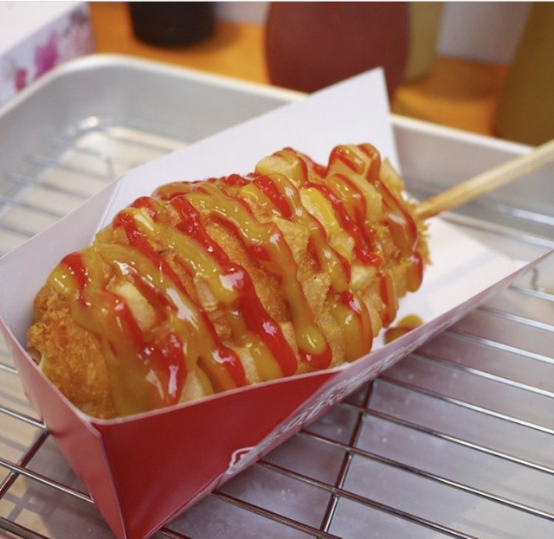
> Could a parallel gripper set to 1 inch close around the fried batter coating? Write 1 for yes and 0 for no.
0
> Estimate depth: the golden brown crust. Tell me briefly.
Maybe 11.8 inches.
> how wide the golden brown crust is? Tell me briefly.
The golden brown crust: about 2.2 inches.
